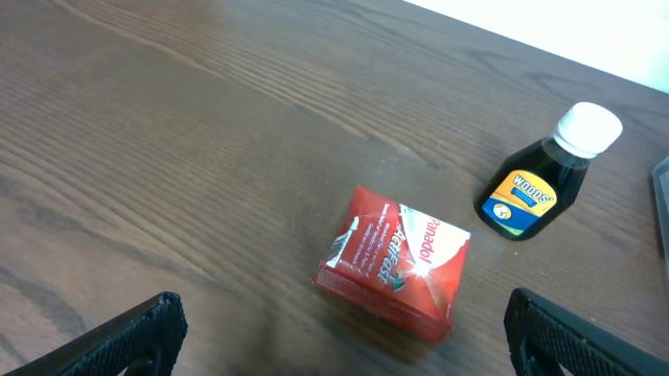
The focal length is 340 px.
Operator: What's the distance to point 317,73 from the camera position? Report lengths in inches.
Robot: 14.8 in.
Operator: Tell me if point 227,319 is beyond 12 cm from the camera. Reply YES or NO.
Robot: YES.
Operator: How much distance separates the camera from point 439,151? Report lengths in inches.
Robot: 12.8 in.
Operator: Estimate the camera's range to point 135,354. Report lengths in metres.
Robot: 0.081 m.
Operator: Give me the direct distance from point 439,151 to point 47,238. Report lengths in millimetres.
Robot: 312 mm.
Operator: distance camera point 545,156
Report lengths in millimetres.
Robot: 222 mm.
